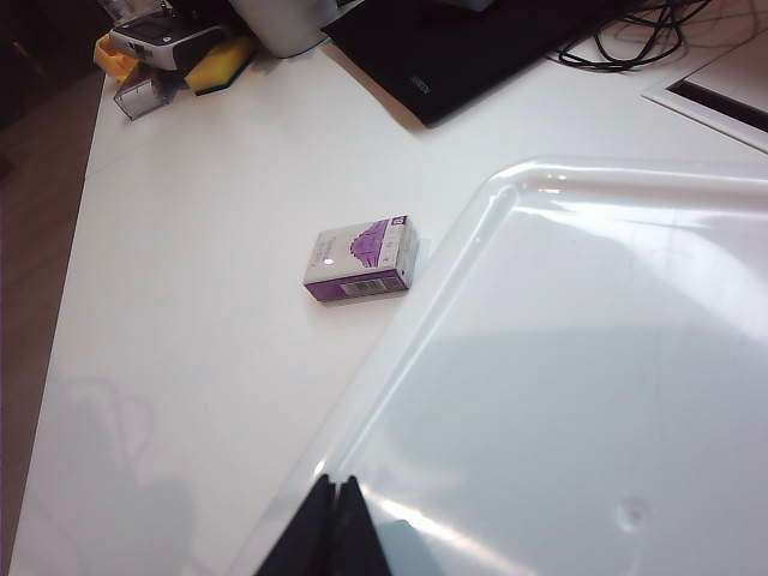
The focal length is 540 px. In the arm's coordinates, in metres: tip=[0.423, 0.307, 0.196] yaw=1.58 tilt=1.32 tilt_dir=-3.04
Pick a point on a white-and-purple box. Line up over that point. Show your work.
White-and-purple box: at (361, 257)
Going straight down, the gripper lands: below the image
Offset right in the image ≈ -0.075 m
Offset up in the image ≈ 0.238 m
Image right, in the arm's axes = (cos(yaw), sin(yaw)) = (cos(1.58), sin(1.58)) = (-0.009, 1.000)
Image up, in the arm's axes = (-sin(yaw), cos(yaw)) = (-1.000, -0.009)
Move = offset right × image right + offset up × image up = -0.075 × (-0.009, 1.000) + 0.238 × (-1.000, -0.009) = (-0.237, -0.077) m
Goal = tip + move = (0.423, 0.307) + (-0.237, -0.077) = (0.186, 0.230) m
Length of the move = √((-0.237)² + (-0.077)²) = 0.249 m
Already lined up (within 0.02 m)? 0.249 ≥ 0.02, so no
